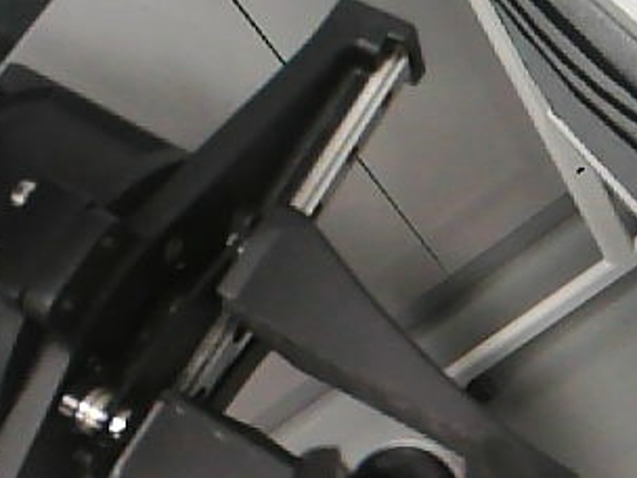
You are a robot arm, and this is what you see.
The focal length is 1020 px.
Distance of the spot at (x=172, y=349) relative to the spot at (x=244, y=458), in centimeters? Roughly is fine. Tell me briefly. Around 3 centimetres, point to point.
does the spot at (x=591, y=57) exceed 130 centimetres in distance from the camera No.
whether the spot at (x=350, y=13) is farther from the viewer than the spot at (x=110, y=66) No.
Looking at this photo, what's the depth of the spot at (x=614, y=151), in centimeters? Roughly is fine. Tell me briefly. 77 centimetres or so.
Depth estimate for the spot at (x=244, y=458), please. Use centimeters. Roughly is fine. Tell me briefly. Maybe 18 centimetres.
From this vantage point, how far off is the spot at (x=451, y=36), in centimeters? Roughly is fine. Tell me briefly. Depth: 107 centimetres.
